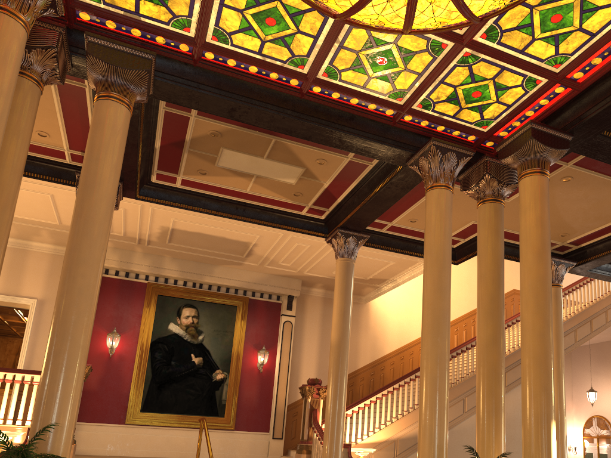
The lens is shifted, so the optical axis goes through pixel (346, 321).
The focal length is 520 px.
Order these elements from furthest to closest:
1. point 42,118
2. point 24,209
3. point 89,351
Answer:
point 89,351 → point 24,209 → point 42,118

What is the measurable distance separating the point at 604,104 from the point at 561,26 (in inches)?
46.0

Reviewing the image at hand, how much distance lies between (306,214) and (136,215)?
3562mm

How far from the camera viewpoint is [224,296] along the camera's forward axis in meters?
13.5

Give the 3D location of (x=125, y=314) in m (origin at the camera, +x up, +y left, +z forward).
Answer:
(0.16, 5.34, 12.51)

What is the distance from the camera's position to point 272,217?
31.4 feet

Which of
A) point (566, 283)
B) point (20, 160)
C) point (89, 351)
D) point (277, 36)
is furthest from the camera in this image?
point (566, 283)

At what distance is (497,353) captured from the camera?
649 cm

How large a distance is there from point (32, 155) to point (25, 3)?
14.3 feet

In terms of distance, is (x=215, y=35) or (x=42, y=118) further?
(x=42, y=118)

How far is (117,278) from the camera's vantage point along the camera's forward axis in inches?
496

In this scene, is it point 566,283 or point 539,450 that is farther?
point 566,283

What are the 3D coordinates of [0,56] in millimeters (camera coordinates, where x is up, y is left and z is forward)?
(2105, 2778, 4127)

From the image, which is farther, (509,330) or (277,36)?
(509,330)

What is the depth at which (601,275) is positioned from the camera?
37.0 ft

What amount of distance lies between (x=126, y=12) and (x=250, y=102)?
150 centimetres

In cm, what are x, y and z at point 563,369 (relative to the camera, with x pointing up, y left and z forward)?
(-93, -421, 1003)

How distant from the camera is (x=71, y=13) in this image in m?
5.20

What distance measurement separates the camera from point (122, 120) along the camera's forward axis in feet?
17.3

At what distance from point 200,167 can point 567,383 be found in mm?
14580

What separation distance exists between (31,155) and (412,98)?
5964mm

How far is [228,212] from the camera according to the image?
30.4 feet

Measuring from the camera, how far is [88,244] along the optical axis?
16.0 feet
